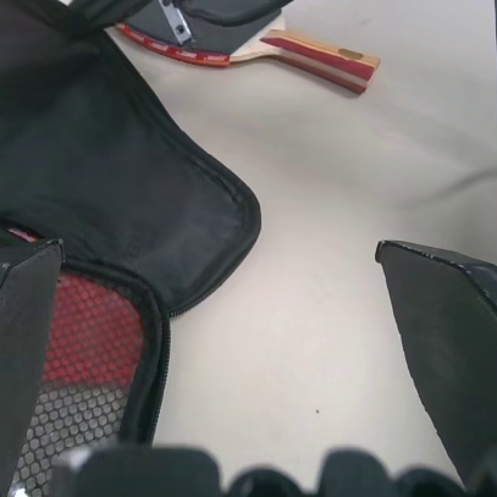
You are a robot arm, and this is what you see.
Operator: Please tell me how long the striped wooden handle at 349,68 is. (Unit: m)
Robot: approx. 0.080 m
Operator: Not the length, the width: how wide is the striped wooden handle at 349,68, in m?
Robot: approx. 0.025 m
